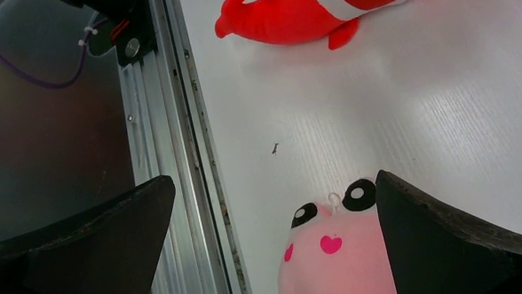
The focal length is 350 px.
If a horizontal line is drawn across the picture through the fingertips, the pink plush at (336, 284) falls below it.
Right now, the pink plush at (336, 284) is 117 millimetres from the gripper tips.
